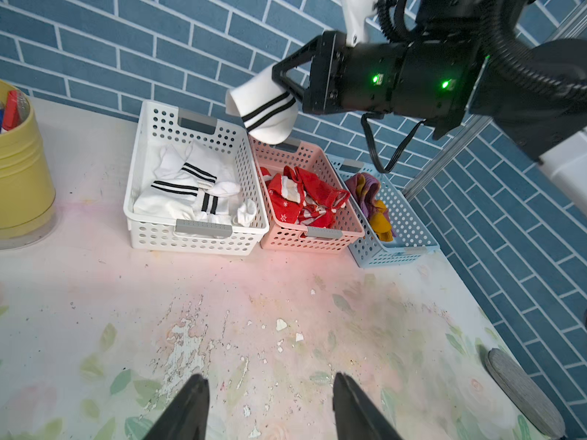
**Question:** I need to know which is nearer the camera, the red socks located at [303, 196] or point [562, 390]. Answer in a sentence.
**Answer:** That's the red socks located at [303, 196].

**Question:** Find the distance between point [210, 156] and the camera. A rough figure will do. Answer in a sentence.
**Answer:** The depth is 56 cm.

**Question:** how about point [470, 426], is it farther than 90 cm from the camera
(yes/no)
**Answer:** No.

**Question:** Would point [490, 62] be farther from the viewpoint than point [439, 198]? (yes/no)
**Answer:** No.

